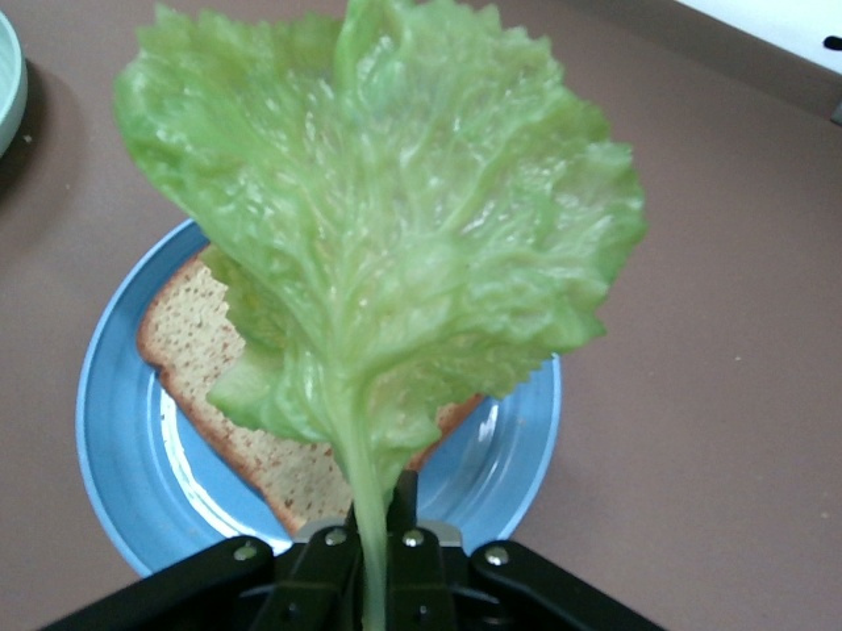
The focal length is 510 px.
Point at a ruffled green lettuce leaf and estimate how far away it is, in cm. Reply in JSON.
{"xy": [396, 224], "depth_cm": 10.8}
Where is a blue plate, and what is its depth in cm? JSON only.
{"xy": [120, 435], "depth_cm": 20.5}
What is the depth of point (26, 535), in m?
0.21
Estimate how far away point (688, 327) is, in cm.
25.6
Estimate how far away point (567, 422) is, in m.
0.23
